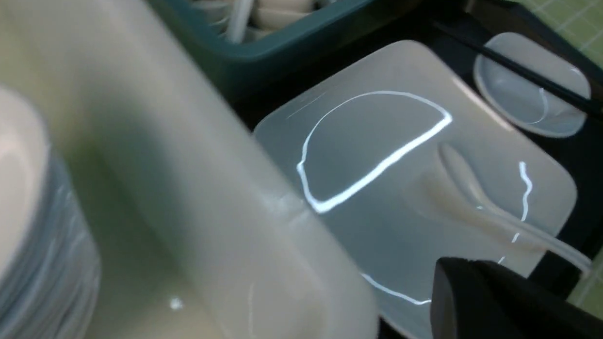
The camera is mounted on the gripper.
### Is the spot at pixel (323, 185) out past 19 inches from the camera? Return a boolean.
false

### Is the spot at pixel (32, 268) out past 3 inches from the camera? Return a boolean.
true

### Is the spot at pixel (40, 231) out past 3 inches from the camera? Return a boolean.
true

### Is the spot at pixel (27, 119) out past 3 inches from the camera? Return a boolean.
true

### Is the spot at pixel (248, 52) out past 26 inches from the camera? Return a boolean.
false

